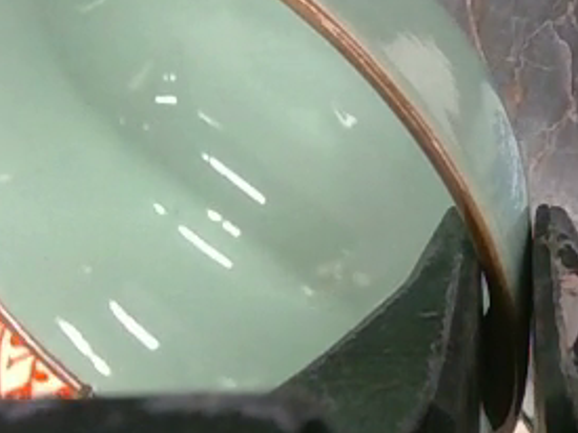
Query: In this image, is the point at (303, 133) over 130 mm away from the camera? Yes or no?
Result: yes
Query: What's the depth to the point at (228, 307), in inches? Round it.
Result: 8
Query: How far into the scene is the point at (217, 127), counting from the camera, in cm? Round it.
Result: 18
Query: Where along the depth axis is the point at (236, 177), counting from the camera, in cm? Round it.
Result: 19
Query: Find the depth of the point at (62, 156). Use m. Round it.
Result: 0.19
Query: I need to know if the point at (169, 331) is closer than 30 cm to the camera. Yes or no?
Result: yes
